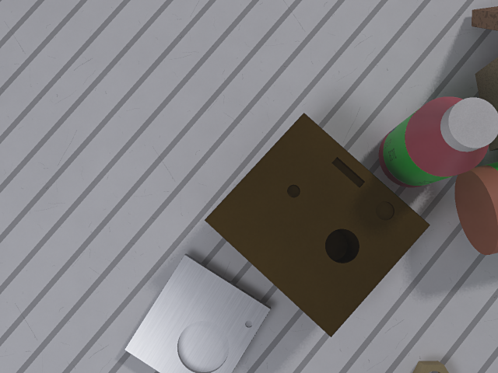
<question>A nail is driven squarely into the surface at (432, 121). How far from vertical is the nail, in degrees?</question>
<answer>62</answer>
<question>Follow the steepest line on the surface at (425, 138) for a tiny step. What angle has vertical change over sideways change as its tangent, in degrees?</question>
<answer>62</answer>
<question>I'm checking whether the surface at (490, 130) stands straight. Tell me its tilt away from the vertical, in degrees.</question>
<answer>90</answer>
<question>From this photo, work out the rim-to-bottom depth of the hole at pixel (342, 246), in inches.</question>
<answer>1.8</answer>
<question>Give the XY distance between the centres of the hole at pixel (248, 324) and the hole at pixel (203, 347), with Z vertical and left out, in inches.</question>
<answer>1.5</answer>
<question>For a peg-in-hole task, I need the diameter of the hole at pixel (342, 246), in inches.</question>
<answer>0.9</answer>
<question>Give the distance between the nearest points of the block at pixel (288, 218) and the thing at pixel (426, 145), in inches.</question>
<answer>0.8</answer>
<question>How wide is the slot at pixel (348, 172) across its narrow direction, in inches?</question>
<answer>0.2</answer>
